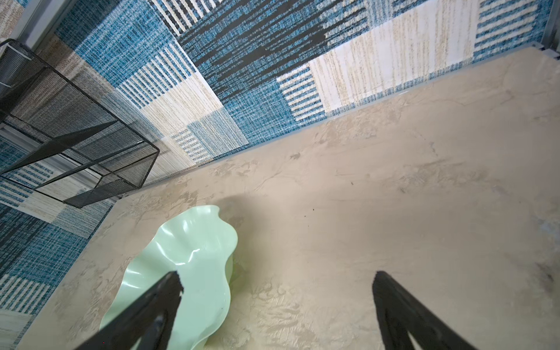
Which has more distance from the camera: pixel column 378, row 187 or the bowl at pixel column 194, row 266?
the bowl at pixel column 194, row 266

what depth is pixel column 116, row 220 at
Measure in millimeters.
around 638 mm

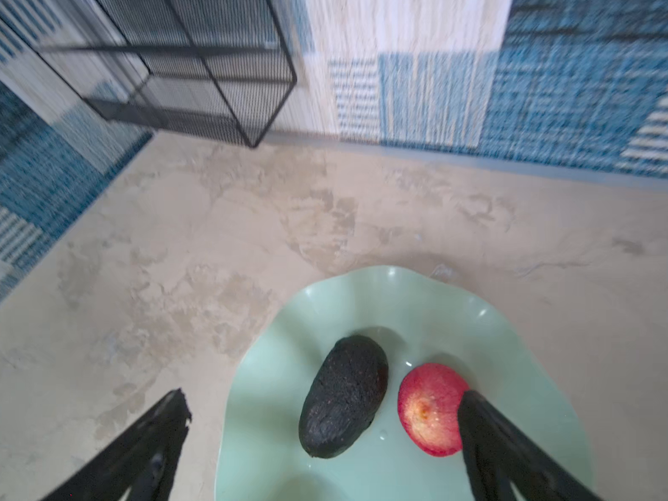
Which has more distance from the camera: pixel column 475, row 344 or pixel column 192, row 77?
pixel column 192, row 77

what depth is pixel column 611, row 269 at
Measure in millimeters.
around 269 mm

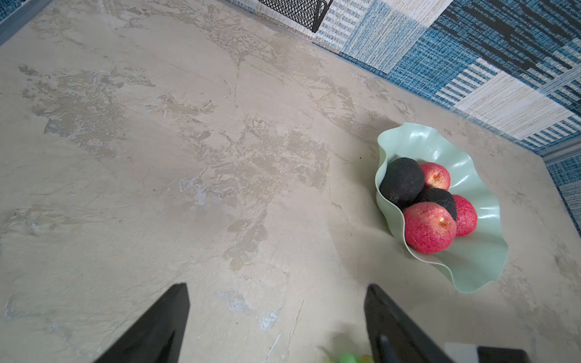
Which has more distance from the camera: pixel column 351, row 178 or pixel column 454, row 233?
pixel column 351, row 178

what depth is the fruit bowl at pixel column 472, row 263 at
Measure in millimeters.
around 350 mm

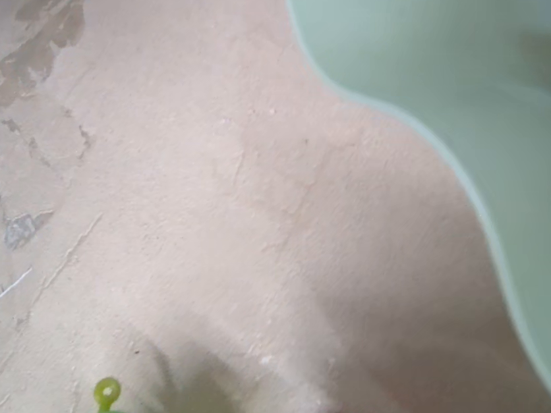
Which has more distance from the camera: pixel column 272, row 277 or the counter at pixel column 58, row 153?
the counter at pixel column 58, row 153

what depth is pixel column 40, row 170 at
Measure in millimeters.
around 204 mm

